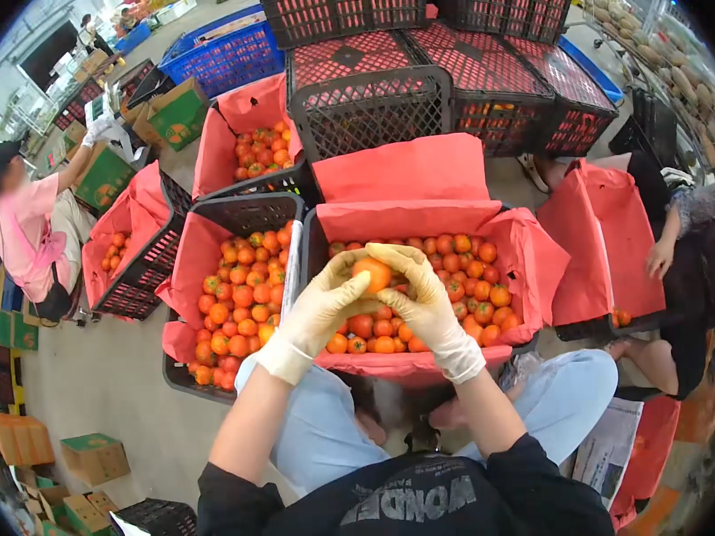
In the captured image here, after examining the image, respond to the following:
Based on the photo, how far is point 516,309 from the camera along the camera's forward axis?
545mm

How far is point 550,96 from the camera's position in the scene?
0.484 metres

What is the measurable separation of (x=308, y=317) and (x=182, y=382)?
1.829ft

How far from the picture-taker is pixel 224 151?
79.6cm

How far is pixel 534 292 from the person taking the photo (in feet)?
1.603

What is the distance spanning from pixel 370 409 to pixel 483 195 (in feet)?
2.166

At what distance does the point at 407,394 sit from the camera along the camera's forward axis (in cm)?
68.2

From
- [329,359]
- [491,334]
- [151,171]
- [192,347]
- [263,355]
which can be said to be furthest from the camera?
[151,171]

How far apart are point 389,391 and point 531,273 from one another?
0.474 metres

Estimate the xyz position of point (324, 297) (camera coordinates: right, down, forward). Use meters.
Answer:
(-0.036, 0.032, 0.293)

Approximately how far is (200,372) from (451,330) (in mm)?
598

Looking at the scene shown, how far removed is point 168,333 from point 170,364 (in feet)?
0.318

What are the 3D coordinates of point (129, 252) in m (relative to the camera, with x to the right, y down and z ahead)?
(-0.902, -0.072, 0.813)

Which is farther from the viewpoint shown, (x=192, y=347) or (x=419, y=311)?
(x=192, y=347)

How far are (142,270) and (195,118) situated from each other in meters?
0.811

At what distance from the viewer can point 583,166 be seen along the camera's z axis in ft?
1.813

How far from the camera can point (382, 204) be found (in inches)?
23.49

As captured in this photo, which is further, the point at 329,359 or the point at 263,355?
the point at 329,359

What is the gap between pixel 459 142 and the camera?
578mm

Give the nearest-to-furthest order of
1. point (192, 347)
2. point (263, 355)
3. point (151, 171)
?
1. point (263, 355)
2. point (192, 347)
3. point (151, 171)

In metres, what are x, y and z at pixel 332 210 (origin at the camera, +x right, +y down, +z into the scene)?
(-0.053, -0.126, 0.595)

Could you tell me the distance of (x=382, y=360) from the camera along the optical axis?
485mm
